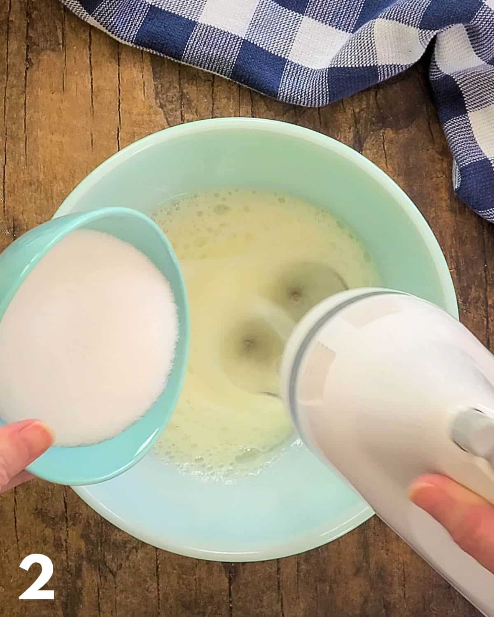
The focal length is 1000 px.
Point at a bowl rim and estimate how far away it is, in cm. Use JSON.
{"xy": [353, 160], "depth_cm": 56.2}
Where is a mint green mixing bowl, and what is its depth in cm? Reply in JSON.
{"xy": [297, 473], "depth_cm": 61.6}
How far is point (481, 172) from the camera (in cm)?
64.2
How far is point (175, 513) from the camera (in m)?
0.579
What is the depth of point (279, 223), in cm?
65.1
